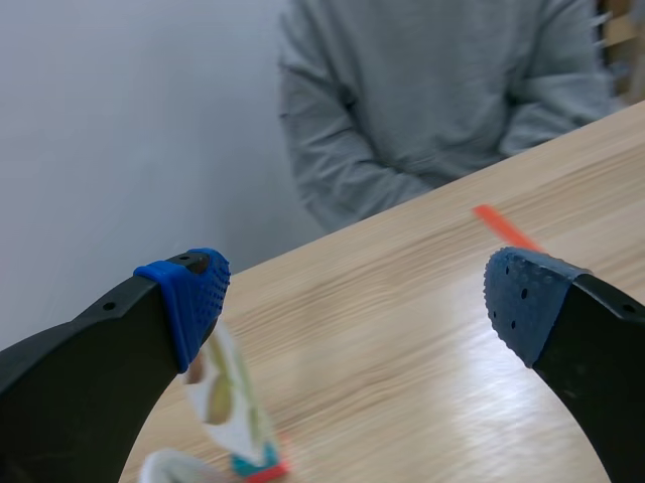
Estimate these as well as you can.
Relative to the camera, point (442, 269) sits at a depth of 42.5 centimetres.
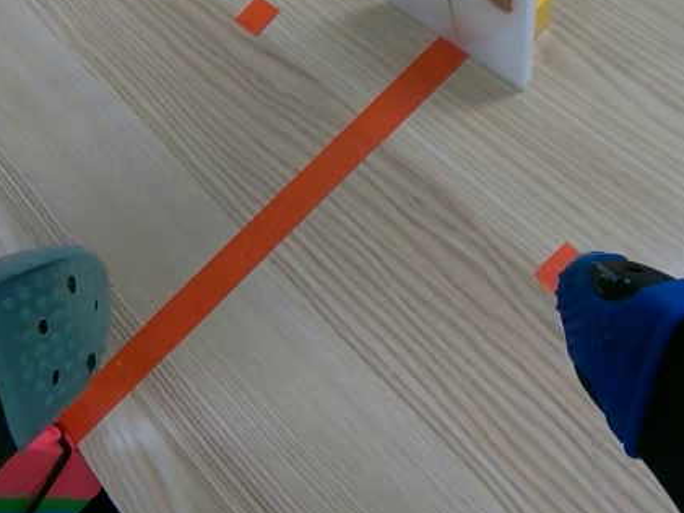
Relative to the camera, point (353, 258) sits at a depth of 29.0 centimetres.
